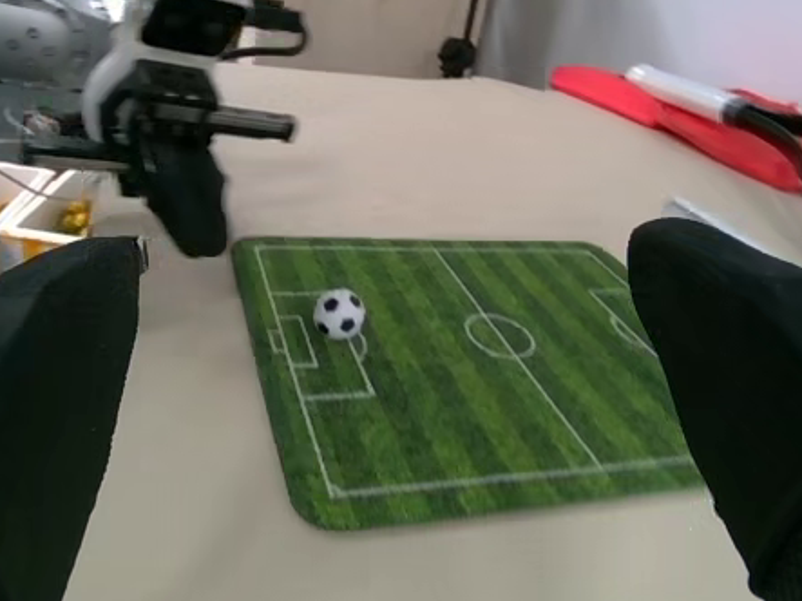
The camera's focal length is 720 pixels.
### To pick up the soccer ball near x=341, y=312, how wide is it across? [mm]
22

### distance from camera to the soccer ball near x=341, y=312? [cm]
30.2

